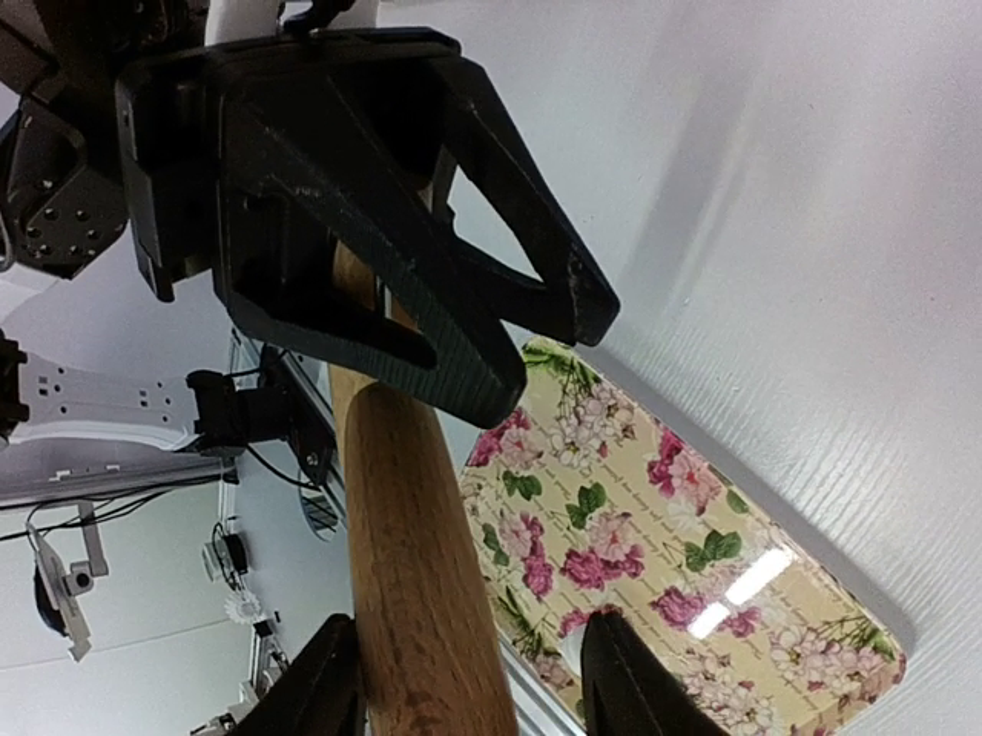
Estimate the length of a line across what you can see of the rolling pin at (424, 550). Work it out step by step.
Actual size ≈ 2.2 cm
Endpoints: (351, 562), (471, 543)
Size in the image = √((471 - 351)² + (562 - 543)²) = 121 px
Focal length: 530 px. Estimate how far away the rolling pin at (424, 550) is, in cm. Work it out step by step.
Depth = focal length · actual size / size in the image = 530 · 2.2 / 121 = 9.6 cm
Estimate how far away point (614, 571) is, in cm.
30.6
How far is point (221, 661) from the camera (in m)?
1.617
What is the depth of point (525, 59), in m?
0.333
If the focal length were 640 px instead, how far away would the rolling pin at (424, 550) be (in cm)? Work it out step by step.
Depth = focal length · actual size / size in the image = 640 · 2.2 / 121 = 11.6 cm
